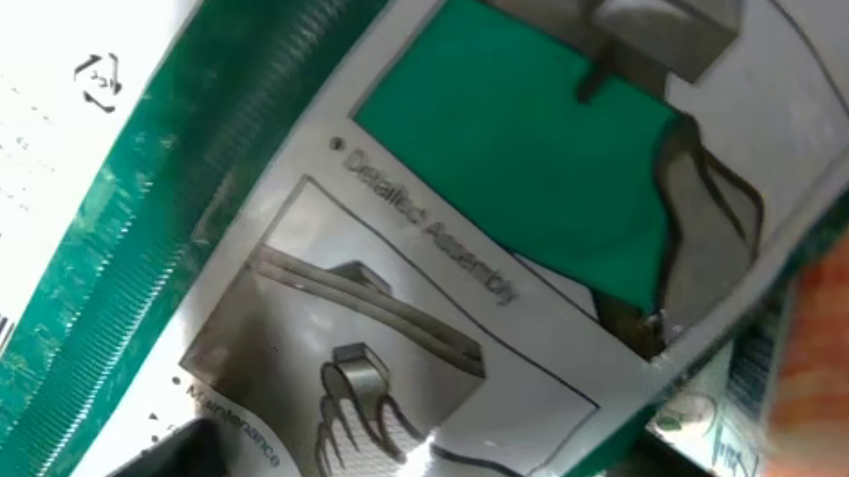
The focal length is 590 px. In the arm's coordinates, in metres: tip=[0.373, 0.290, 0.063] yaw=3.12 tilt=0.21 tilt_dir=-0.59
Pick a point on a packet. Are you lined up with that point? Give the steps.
Packet: pixel (322, 187)
Going straight down, the gripper lands at: (403, 452)
Error right in the image ≈ -0.010 m
Error up in the image ≈ 0.045 m
Image right, in the arm's axes = (cos(yaw), sin(yaw)) = (cos(3.12), sin(3.12)) = (-1.000, 0.022)
Image up, in the arm's axes = (-sin(yaw), cos(yaw)) = (-0.022, -1.000)
Move = error right × image right + error up × image up = -0.010 × (-1.000, 0.022) + 0.045 × (-0.022, -1.000) = (0.009, -0.045) m
New position = tip + move = (0.373, 0.290) + (0.009, -0.045) = (0.382, 0.245) m
Distance to move = √(0.009² + (-0.045)²) = 0.046 m
Lined up (within 0.02 m)? 0.046 ≥ 0.02, so no
